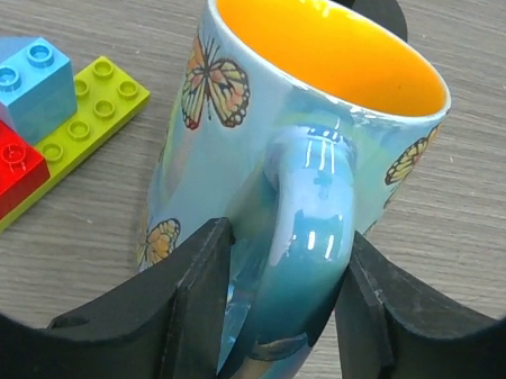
Q: Someone behind the camera is looking at the orange butterfly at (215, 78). Which way should they turn their head to see the blue handle, right or left? Answer in JSON.
A: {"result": "right"}
Q: Suppose the picture is mirrored left-to-right. Is the blue handle then to the right or left of the orange butterfly? Answer in JSON.
A: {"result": "left"}
Q: If a banner gradually covered the image from the top down, which of the blue handle or the orange butterfly would be hidden first? Answer in JSON.
A: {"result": "the orange butterfly"}
